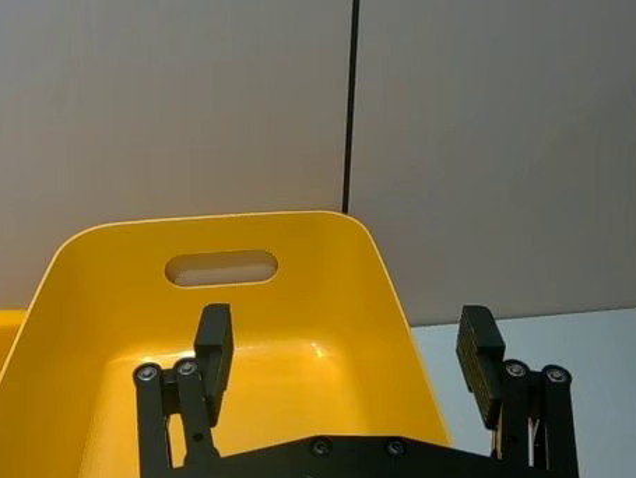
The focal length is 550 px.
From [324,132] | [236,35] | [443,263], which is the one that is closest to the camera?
[236,35]

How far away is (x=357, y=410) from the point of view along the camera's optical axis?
1.268 ft

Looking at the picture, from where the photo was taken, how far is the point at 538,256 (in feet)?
1.426

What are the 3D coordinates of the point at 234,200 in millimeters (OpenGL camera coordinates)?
(-56, 26, -369)

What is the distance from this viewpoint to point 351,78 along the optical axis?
327mm

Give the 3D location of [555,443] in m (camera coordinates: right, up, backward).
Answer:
(0.056, -0.048, -0.132)

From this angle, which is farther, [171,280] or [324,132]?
[171,280]

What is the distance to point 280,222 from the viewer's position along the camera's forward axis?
0.382 meters

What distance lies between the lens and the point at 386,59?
32.2cm

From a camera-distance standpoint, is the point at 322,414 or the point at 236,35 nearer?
the point at 236,35

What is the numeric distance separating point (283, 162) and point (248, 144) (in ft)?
0.086

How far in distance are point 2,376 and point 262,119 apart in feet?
0.644

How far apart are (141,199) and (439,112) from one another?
0.201 meters

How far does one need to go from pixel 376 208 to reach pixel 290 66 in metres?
0.121

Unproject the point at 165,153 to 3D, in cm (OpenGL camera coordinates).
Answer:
(-9.6, 5.4, -34.1)

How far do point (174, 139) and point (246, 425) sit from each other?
200mm

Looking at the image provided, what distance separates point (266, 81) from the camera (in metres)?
0.322

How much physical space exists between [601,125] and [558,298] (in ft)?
0.530

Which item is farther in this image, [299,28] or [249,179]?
[249,179]

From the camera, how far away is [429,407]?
0.866 feet

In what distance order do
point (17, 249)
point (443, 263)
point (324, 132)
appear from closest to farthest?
point (324, 132), point (17, 249), point (443, 263)

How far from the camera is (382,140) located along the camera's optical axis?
35.5 centimetres

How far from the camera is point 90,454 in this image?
35.8 cm
